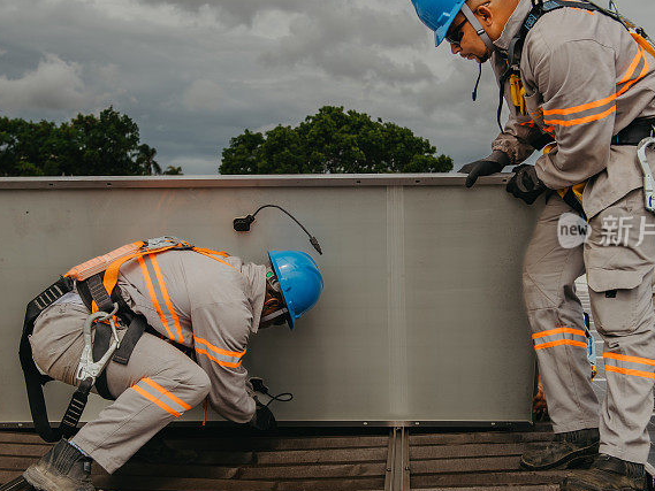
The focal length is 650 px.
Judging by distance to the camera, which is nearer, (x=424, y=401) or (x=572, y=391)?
(x=572, y=391)

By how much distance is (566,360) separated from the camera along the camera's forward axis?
123 inches

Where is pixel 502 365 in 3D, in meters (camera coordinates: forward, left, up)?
(3.66, -0.99, -0.68)

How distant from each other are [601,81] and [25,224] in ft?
10.1

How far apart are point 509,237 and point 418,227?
0.50 m

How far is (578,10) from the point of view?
2.79m

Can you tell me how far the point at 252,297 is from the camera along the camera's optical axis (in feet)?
10.5

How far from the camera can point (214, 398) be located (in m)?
3.13

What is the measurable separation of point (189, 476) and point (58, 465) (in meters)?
0.65

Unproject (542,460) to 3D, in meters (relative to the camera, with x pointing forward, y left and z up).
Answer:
(3.08, -1.03, -1.03)

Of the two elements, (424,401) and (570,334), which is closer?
(570,334)

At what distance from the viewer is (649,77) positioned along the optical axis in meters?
2.85

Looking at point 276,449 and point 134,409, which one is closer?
point 134,409

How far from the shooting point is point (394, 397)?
3736 millimetres

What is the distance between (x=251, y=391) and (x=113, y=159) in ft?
148

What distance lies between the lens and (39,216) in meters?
3.68

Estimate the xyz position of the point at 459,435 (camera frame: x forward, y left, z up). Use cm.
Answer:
(365, -74, -107)

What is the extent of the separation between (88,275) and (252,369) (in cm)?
112

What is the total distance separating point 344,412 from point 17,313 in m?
1.96

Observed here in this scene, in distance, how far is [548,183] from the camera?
3.05m

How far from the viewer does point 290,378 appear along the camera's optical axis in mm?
3768
